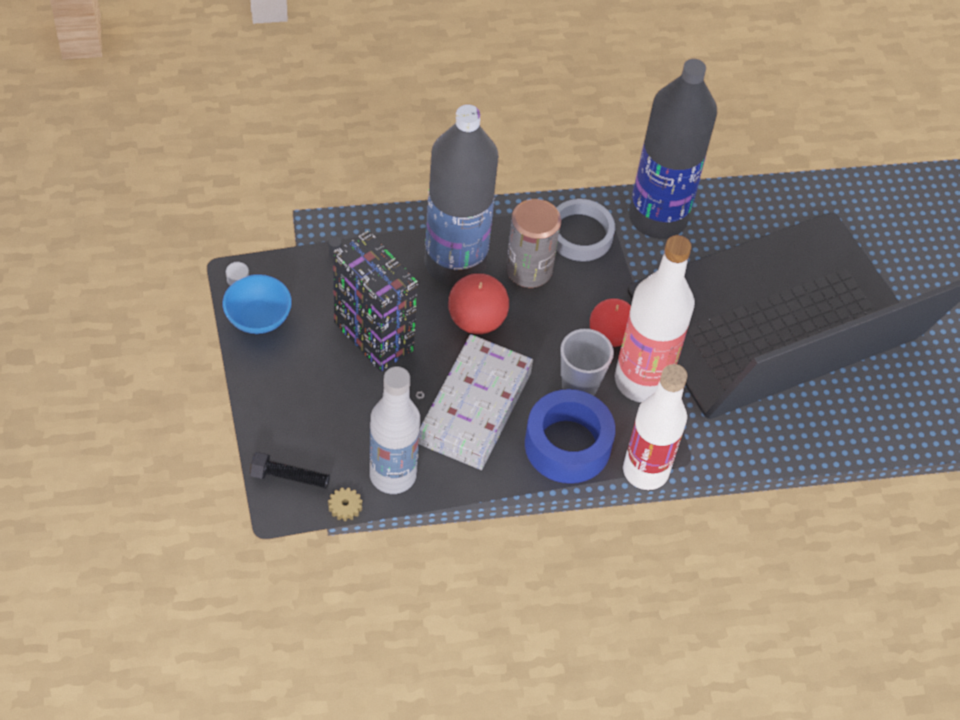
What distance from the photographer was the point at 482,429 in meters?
2.197

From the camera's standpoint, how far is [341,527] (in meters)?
2.158

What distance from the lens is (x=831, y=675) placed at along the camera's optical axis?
285.4 centimetres

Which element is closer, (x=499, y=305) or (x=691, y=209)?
(x=499, y=305)

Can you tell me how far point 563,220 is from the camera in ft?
8.001

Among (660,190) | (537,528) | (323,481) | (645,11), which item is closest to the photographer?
(323,481)

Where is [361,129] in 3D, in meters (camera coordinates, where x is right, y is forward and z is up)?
(-0.241, 3.440, 0.468)

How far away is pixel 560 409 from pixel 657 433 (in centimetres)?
18.0

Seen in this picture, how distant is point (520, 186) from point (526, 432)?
4.096 feet

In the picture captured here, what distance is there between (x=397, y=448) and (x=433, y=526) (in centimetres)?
89.5

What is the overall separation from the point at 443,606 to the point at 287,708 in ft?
1.033

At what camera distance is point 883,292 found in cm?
239.0

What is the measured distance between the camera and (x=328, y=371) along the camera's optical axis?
2.274 metres

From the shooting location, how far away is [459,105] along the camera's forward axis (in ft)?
11.456

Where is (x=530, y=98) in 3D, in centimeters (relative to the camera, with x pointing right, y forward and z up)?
(10.5, 351.4, 54.2)

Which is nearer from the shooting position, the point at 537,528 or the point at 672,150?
the point at 672,150

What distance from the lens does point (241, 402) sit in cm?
223.9
